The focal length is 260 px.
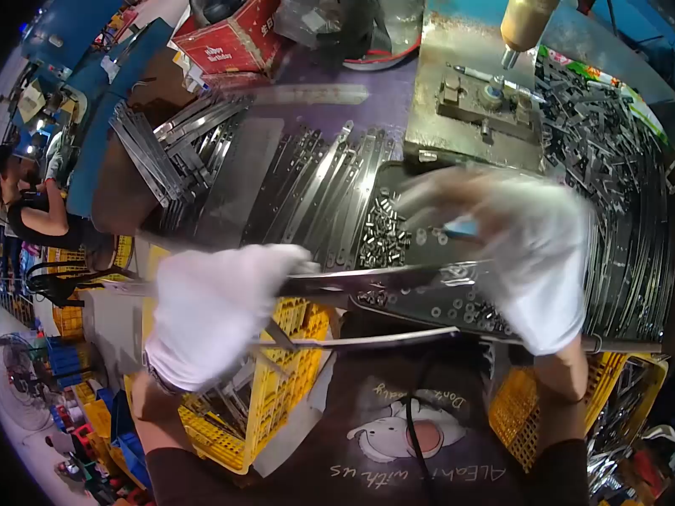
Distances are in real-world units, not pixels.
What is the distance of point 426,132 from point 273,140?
300 mm

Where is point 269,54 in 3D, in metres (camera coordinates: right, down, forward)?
(-0.155, -0.419, 0.419)

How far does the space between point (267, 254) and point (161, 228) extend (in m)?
0.501

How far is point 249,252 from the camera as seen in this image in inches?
5.90

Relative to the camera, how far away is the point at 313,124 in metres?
0.432

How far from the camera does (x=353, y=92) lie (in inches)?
16.54

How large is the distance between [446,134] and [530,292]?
0.746ft

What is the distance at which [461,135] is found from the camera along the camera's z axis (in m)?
0.252

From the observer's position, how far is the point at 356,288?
0.324 m

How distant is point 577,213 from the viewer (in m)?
0.075

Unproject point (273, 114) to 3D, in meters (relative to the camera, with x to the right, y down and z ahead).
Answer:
(-0.133, -0.275, 0.454)

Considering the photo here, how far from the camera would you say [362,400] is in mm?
311

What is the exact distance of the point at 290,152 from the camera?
433mm

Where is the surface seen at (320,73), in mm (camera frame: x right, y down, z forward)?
(-42, -367, 439)

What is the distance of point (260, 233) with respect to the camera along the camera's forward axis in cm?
43.3
